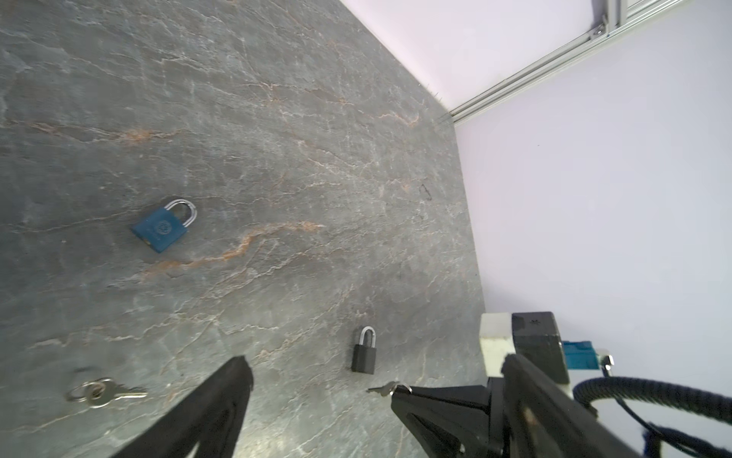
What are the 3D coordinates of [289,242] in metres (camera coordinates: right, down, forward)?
(-0.089, 0.018, 0.284)

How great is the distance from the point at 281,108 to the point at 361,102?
17.3 centimetres

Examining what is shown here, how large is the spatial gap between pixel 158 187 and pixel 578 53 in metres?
0.880

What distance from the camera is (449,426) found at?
7.60 inches

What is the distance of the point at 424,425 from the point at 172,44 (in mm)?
394

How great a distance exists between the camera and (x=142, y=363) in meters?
0.179

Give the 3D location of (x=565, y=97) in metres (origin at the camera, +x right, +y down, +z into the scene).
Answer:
(0.491, -0.302, 0.648)

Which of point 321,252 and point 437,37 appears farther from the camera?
point 437,37

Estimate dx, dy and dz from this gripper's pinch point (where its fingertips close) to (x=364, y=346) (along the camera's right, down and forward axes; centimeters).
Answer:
(-0.7, 8.8, 22.1)

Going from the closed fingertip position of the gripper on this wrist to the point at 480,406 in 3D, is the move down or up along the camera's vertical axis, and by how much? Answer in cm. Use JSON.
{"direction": "down", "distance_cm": 8.0}

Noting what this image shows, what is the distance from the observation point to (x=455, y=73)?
0.696 m

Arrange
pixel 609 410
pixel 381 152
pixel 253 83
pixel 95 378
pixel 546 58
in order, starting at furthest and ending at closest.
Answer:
1. pixel 546 58
2. pixel 609 410
3. pixel 381 152
4. pixel 253 83
5. pixel 95 378

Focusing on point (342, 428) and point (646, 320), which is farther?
point (646, 320)

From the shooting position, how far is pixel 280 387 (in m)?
0.243

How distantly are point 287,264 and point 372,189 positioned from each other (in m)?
0.189

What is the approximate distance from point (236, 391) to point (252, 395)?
6.79 inches

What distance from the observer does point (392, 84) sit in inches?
21.38

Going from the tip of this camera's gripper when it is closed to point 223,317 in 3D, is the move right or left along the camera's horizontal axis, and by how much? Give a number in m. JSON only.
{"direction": "left", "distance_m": 0.125}

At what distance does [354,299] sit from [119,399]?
8.70 inches

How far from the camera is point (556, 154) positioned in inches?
25.29

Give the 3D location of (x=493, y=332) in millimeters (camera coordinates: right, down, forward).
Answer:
(79, 64, 165)

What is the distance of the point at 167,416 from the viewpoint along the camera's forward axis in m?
0.066

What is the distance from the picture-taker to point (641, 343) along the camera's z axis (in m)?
0.508

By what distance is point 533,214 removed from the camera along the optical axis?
64.8 cm

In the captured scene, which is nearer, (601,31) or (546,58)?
(601,31)

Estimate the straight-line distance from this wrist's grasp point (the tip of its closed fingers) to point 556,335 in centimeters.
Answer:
11.8

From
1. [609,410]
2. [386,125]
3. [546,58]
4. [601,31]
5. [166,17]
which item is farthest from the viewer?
[546,58]
